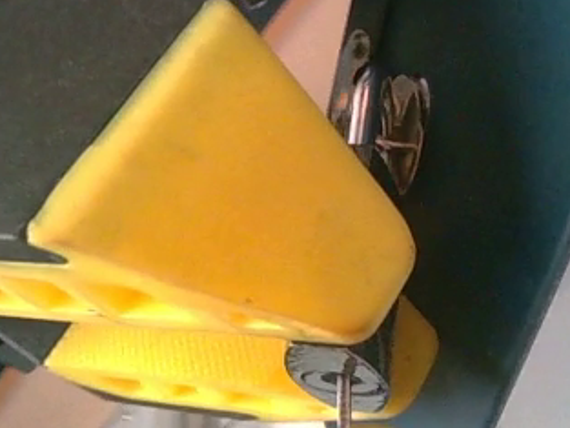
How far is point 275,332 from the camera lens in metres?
0.082

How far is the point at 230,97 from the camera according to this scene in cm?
7.9

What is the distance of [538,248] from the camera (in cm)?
9.1

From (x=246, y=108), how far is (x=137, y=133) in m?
0.012

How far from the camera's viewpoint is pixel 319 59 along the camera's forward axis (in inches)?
22.75

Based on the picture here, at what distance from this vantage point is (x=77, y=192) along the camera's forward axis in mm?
75

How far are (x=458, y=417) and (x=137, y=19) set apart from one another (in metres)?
0.074

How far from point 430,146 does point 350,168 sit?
35mm

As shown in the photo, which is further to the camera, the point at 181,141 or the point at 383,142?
the point at 383,142

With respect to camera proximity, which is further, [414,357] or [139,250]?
[414,357]

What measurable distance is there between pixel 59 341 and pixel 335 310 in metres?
0.064

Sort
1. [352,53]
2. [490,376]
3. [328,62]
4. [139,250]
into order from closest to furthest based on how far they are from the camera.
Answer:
[139,250] < [490,376] < [352,53] < [328,62]

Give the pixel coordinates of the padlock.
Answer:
(345, 376)

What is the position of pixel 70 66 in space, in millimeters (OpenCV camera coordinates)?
(-25, -17, 84)

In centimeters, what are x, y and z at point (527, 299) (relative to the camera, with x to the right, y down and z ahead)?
(3.2, 1.1, 9.4)

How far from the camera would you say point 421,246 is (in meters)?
0.117

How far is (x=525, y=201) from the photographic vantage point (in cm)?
9.3

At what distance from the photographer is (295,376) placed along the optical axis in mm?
97
